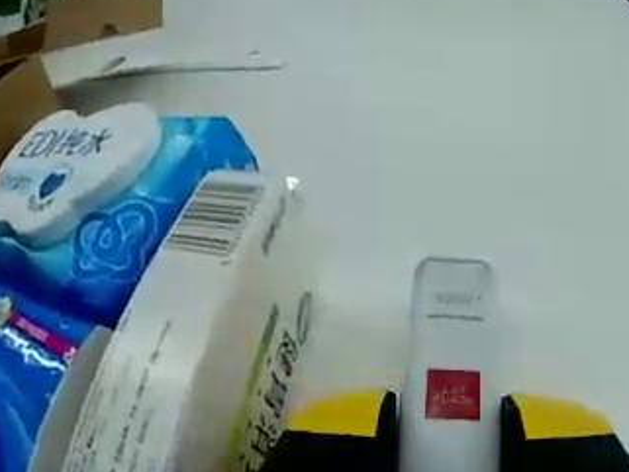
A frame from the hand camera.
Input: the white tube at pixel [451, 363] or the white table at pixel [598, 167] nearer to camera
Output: white tube
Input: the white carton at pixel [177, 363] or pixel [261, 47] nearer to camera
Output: white carton at pixel [177, 363]
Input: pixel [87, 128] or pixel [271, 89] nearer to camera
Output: pixel [87, 128]
